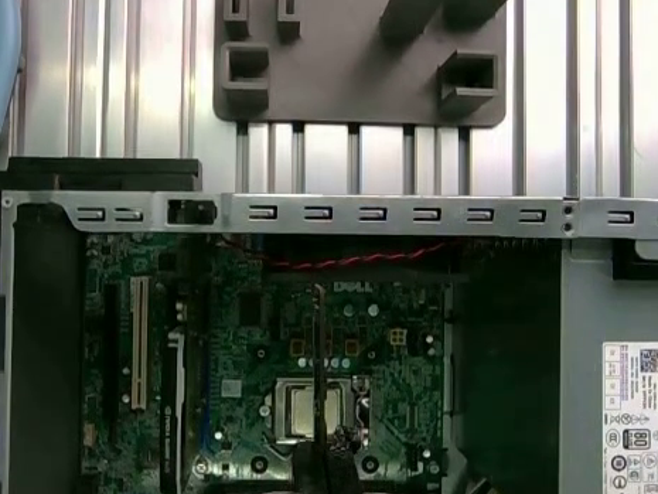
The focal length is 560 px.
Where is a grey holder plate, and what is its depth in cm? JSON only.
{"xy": [360, 4], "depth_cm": 39.5}
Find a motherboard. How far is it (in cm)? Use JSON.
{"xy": [198, 372], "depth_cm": 33.6}
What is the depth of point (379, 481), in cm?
37.9
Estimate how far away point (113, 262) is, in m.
0.38
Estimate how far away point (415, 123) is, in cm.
39.5
